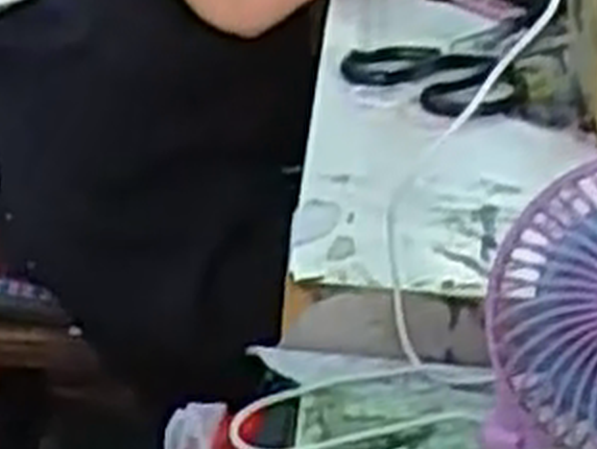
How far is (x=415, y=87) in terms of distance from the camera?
92.1cm

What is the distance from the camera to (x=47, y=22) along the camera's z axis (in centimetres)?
114.2

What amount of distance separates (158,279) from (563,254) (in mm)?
641

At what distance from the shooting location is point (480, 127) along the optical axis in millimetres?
855

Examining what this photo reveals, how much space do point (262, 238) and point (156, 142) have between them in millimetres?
118

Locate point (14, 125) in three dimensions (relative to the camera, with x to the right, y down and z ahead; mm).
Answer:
(-236, -82, 1166)

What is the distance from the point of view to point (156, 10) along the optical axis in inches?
42.35

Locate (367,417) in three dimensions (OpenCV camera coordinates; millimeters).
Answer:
(30, 84, 604)

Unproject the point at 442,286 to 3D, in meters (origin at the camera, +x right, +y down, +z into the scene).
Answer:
(0.068, 0.030, 0.663)

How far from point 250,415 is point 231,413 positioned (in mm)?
11

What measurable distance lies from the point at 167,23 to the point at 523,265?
545 millimetres

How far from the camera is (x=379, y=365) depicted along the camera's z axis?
645 mm

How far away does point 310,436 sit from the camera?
0.593m

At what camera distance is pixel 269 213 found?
1.127 m

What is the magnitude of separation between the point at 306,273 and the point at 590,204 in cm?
15.3

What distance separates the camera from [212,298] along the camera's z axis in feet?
3.845

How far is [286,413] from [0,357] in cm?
65.1

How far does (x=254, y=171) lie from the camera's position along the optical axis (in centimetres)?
110.1
